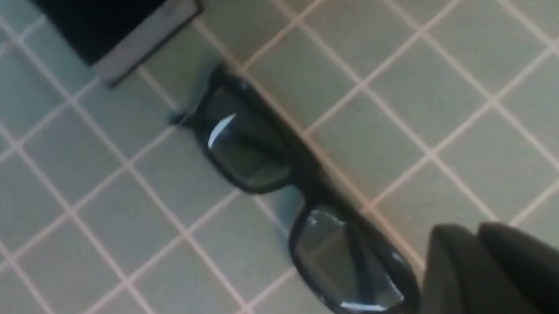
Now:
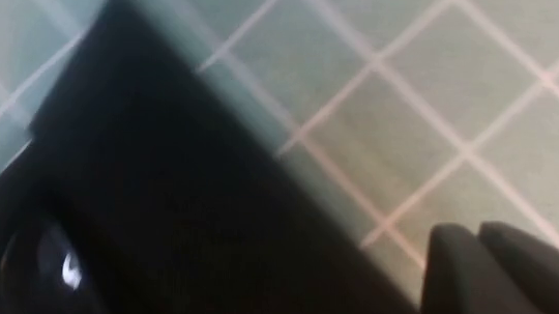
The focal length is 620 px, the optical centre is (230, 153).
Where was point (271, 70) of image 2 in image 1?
out of view
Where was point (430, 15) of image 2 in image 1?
out of view
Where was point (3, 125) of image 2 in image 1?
out of view
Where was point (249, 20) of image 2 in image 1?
out of view
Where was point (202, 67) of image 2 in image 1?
out of view
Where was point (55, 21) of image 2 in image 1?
out of view
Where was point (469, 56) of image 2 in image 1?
out of view
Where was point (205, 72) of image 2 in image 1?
out of view
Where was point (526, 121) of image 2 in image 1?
out of view
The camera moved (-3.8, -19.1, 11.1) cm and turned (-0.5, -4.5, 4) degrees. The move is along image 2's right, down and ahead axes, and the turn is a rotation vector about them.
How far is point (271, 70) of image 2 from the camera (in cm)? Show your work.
Same point in image 1: out of view, so can't triangulate
Estimated depth ≈ 26.0 cm
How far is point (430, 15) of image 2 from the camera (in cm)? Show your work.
Same point in image 1: out of view, so can't triangulate
Estimated depth ≈ 25.1 cm
